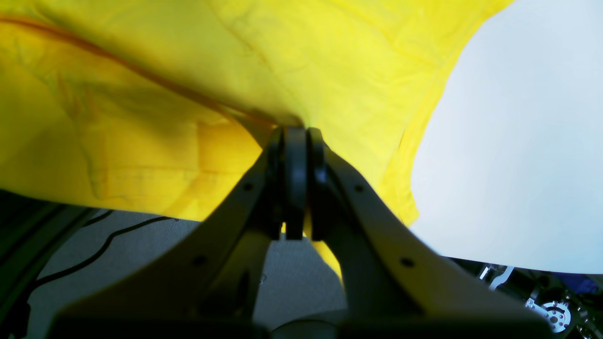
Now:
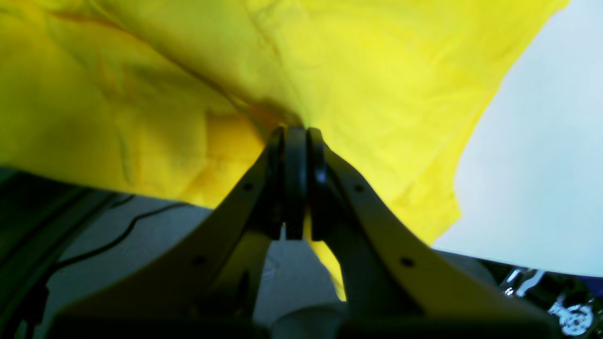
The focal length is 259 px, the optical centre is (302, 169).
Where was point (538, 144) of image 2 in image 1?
[486, 147]
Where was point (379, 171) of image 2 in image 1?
hidden
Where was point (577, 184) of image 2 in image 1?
[526, 182]
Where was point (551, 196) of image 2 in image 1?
[504, 194]
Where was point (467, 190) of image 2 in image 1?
[425, 192]
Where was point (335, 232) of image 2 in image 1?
on the gripper
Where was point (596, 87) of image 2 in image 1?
[532, 93]
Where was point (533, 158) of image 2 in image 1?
[483, 160]
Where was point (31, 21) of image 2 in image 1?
out of view
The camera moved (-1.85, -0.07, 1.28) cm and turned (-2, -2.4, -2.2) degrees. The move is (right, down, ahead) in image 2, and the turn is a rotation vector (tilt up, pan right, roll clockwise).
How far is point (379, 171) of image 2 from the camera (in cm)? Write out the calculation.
Same point in image 1: hidden, so can't triangulate
Estimated depth ≈ 17.9 cm
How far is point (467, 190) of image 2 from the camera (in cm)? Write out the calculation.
Same point in image 1: (425, 192)
Lens distortion: small
With the camera's turn undone = (425, 192) rotated by (2, 2.4, 2.2) degrees = (437, 188)
Shift in x = 437 - 467 = -30 px
Pixels from centre = 437 - 302 = 135 px
Depth = (focal length · move right - pixels from centre · move ahead) / shift = (259 · (-1.85) - 135 · 1.28) / (-30) = (-479.15 - 172.8) / (-30) = -651.95 / (-30) = 21.7 cm
